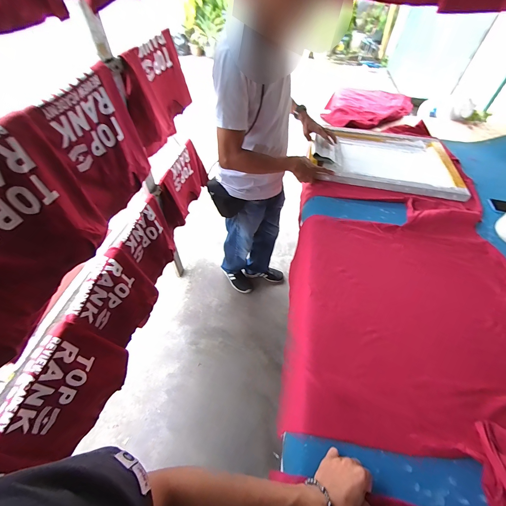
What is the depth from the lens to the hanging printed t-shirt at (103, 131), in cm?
82.1
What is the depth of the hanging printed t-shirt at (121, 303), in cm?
102.0
